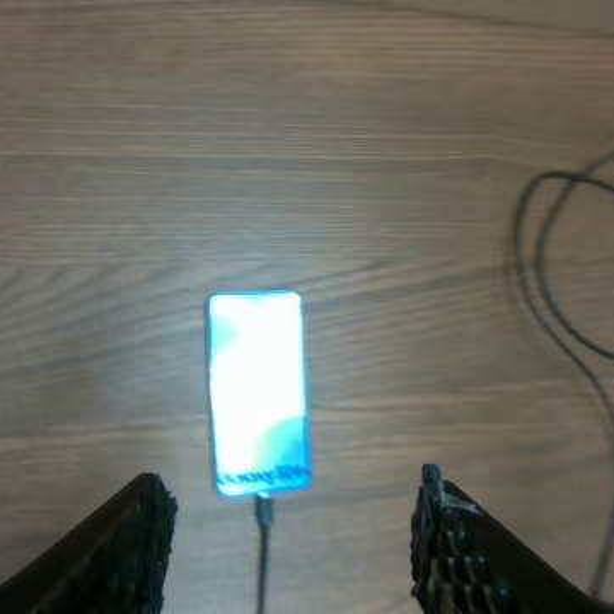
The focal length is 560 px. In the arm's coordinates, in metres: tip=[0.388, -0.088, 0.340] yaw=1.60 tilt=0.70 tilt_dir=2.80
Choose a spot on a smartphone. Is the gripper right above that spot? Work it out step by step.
Smartphone: pixel (254, 318)
Going straight down, the gripper lands at: (163, 431)
Error right in the image: about 0.068 m
Error up in the image: about 0.090 m
Image right, in the arm's axes = (cos(yaw), sin(yaw)) = (cos(1.60), sin(1.60)) = (-0.029, 1.000)
Image up, in the arm's axes = (-sin(yaw), cos(yaw)) = (-1.000, -0.029)
Move = error right * image right + error up * image up = 0.068 * (-0.029, 1.000) + 0.090 * (-1.000, -0.029) = (-0.092, 0.065) m
Target = tip + move = (0.388, -0.088) + (-0.092, 0.065) = (0.296, -0.023) m
Length of the move = sqrt((-0.092)^2 + 0.065^2) = 0.113 m
Lined up (within 0.02 m)? 0.113 >= 0.02, so no
